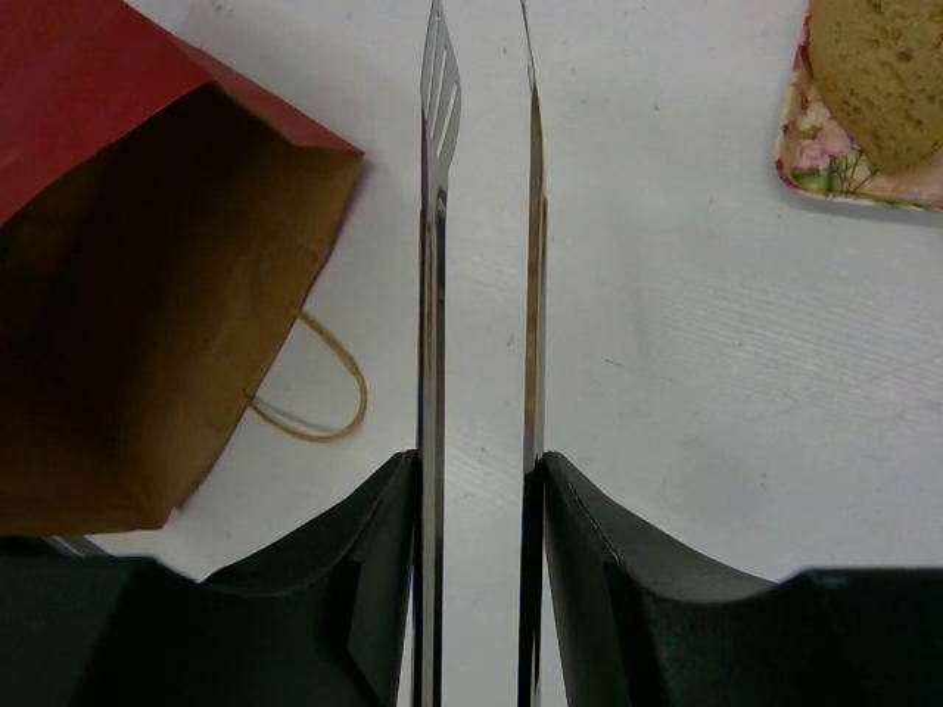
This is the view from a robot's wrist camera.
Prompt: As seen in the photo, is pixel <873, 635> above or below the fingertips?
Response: Below

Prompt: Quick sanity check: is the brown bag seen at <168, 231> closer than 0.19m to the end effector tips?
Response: Nope

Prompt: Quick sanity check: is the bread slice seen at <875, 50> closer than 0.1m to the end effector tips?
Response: Nope

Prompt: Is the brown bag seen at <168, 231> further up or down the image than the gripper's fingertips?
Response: Up

